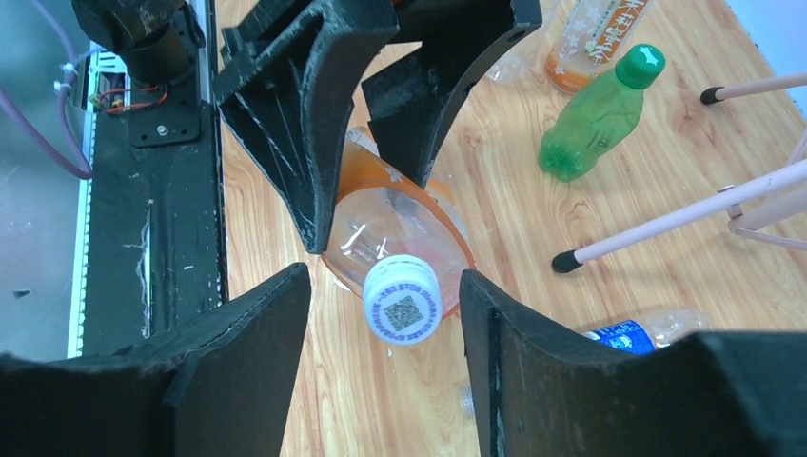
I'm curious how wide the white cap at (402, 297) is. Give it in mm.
The width across the white cap at (402, 297) works out to 27 mm.
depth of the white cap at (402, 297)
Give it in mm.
From the look of it, the white cap at (402, 297) is 145 mm from the camera.
